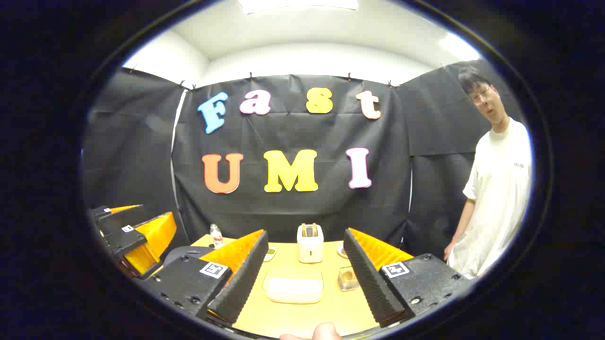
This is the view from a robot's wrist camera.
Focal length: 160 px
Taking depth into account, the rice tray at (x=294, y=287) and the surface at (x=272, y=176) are 755mm apart.
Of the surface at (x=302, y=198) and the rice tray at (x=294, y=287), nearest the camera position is the rice tray at (x=294, y=287).
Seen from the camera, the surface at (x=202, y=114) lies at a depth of 839mm.
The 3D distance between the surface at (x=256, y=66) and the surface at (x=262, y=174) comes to 1096mm.
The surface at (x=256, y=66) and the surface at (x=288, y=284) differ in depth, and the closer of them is the surface at (x=288, y=284).
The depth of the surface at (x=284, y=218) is 957mm.
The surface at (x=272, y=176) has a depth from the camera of 981mm.
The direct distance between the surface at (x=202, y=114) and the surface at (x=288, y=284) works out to 1270mm.
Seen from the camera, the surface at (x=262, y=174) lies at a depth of 972mm.
